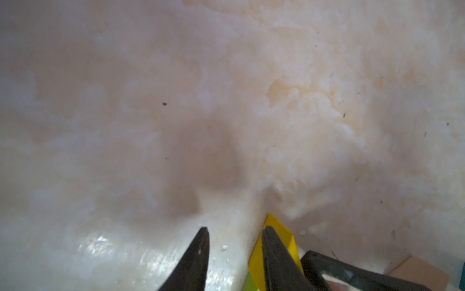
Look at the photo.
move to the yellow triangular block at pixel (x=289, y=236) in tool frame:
0.035 meters to the right; 0.008 meters down; 0.006 meters forward.
